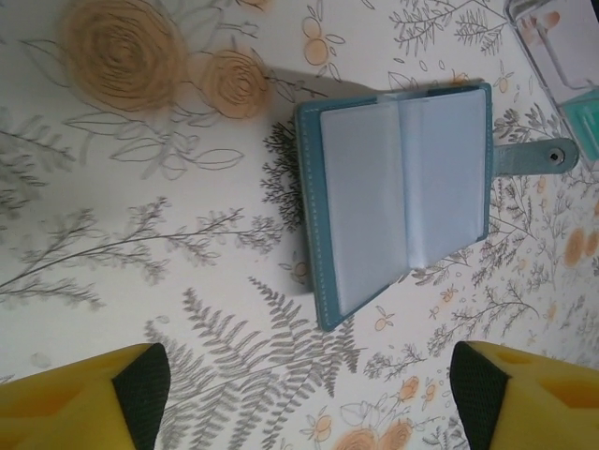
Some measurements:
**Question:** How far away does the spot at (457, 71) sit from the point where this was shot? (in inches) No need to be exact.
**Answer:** 9 in

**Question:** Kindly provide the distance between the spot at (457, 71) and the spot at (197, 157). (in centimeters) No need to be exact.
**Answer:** 17 cm

